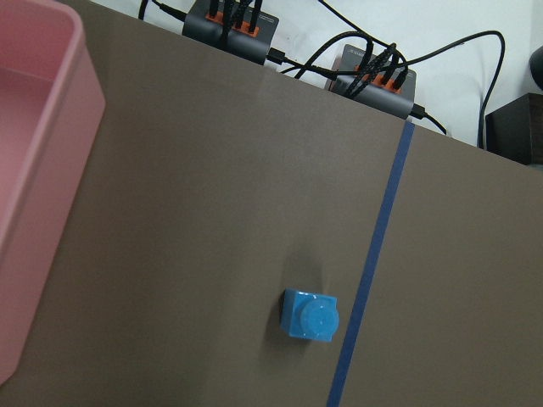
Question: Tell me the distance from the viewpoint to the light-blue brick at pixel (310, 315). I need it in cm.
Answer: 26 cm

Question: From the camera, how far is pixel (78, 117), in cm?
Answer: 26 cm

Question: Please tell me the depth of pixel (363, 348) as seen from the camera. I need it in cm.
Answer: 32 cm

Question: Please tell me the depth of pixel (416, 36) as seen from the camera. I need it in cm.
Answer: 50 cm

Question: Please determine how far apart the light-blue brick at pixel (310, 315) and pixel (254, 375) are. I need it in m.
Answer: 0.08 m

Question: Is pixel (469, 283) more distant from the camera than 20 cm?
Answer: yes

